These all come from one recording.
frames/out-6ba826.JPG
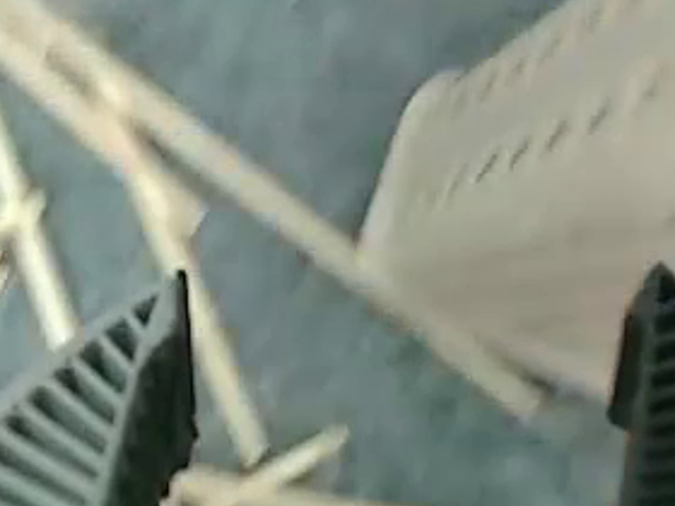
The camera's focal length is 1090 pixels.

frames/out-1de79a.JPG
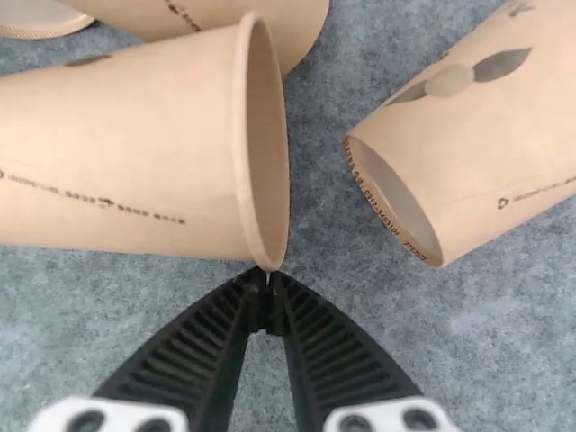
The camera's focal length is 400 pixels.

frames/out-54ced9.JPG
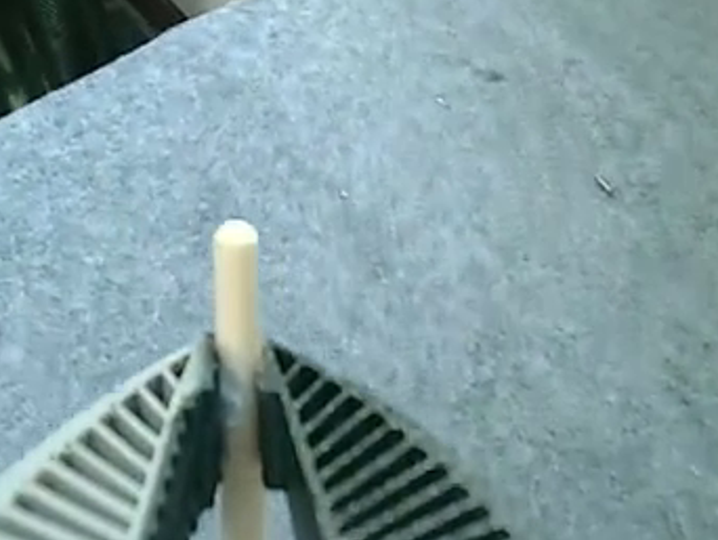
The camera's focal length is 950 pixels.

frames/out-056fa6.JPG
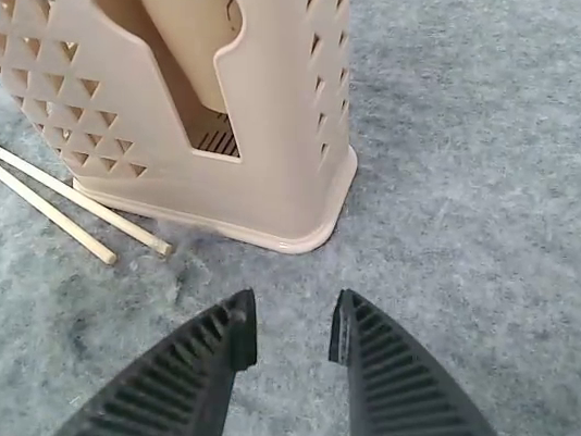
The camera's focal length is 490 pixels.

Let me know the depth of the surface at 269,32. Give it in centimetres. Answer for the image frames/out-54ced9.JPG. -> 43.3
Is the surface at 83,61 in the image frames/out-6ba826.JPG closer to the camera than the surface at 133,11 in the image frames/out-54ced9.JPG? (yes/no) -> yes
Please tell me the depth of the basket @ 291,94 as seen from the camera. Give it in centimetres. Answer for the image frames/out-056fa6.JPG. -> 16.0
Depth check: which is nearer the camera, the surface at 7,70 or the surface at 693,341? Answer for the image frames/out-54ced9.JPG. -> surface at 693,341
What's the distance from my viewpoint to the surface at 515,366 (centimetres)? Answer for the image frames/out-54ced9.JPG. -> 35.0
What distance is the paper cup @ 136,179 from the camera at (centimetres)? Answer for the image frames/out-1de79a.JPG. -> 8.8
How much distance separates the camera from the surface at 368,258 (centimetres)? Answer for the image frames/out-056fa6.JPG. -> 21.6
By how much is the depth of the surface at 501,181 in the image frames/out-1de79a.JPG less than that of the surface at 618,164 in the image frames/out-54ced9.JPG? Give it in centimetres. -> 29.4
